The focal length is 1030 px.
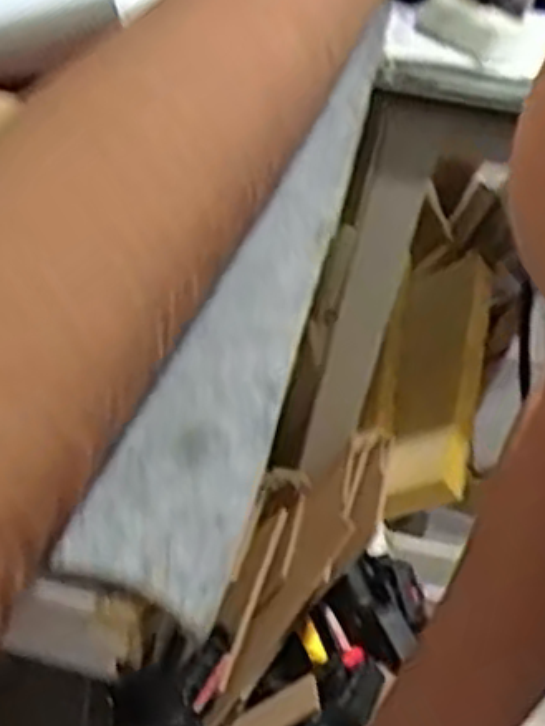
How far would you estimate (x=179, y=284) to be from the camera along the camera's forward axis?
46.2 centimetres

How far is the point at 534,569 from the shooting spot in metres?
0.454

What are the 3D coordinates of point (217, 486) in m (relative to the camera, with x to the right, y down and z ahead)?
(-0.025, 0.056, 0.459)

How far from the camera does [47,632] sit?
416mm

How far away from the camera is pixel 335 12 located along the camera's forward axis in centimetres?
80.2

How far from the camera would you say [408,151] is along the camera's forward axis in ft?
3.055

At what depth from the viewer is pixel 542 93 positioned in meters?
0.304

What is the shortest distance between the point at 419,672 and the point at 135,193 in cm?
23.5

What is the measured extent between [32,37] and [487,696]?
1.699ft

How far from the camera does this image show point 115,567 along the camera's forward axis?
1.318 feet

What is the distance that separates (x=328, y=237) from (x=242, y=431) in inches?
8.65

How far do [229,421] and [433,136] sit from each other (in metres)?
0.512

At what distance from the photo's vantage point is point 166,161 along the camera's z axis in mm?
466

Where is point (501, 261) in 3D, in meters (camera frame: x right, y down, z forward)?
(0.307, -0.135, 1.488)

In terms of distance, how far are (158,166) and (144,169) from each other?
1.5cm

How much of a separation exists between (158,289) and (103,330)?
0.051 metres

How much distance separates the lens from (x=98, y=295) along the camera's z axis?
394 millimetres

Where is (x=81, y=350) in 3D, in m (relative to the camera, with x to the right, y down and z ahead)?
(-0.070, -0.004, 0.374)
